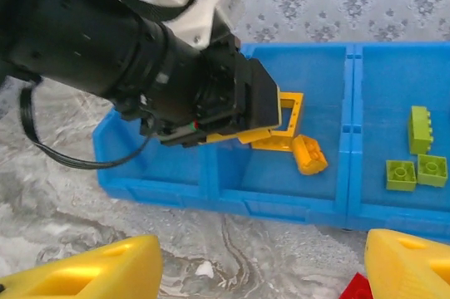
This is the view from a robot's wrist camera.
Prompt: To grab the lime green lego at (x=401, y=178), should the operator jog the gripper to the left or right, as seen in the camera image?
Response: Right.

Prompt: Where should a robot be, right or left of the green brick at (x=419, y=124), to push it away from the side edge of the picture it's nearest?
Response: Right.

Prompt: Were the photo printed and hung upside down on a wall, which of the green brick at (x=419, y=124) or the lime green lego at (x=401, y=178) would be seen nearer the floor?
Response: The green brick.

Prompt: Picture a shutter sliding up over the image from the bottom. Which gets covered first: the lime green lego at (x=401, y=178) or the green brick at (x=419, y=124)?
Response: The lime green lego.

